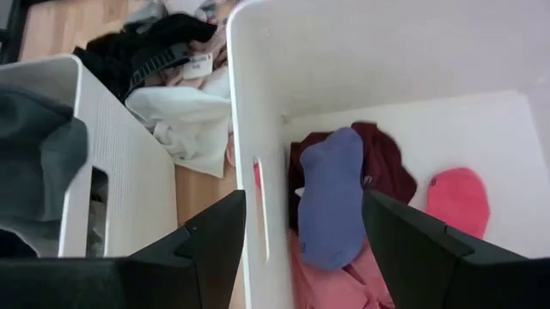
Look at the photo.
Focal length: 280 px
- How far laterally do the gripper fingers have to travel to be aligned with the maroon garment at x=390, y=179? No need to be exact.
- 13 centimetres to the right
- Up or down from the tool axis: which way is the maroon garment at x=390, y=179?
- down
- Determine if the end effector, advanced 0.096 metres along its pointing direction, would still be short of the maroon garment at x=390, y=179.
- yes
